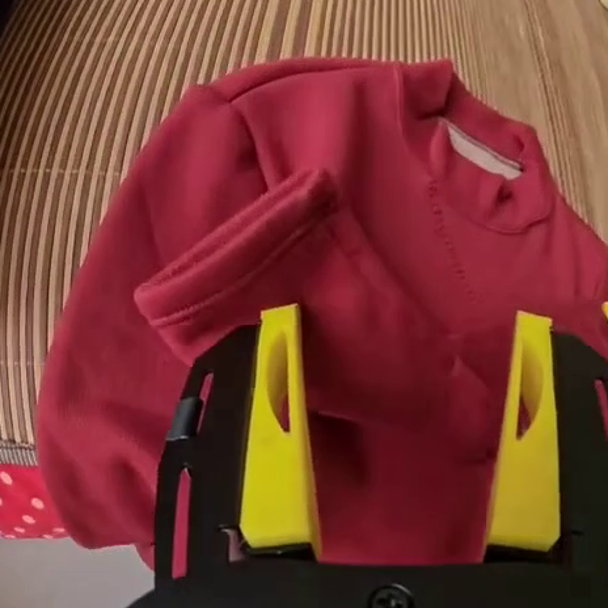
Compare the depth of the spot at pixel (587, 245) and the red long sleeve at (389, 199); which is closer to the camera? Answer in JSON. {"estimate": "red long sleeve at (389, 199)"}
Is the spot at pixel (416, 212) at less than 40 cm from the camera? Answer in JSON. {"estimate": true}
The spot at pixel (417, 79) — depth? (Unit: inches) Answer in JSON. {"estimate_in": 10.3}
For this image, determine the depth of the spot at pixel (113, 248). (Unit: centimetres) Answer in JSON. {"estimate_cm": 21.1}
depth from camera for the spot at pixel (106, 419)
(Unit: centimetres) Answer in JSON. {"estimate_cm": 20.0}
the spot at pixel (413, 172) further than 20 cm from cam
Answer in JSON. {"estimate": true}
